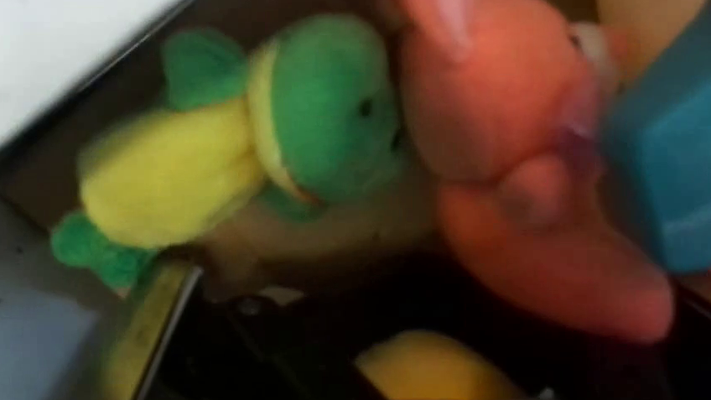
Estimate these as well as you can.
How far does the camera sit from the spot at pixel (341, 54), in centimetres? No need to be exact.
~10 centimetres
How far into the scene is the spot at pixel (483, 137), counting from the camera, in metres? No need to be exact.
~0.10 metres
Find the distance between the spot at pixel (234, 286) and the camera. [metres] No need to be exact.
~0.15 metres
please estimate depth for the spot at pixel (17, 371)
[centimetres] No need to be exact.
~11 centimetres
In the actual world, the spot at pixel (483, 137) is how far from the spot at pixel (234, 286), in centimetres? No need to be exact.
~8 centimetres
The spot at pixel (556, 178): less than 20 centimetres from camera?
yep
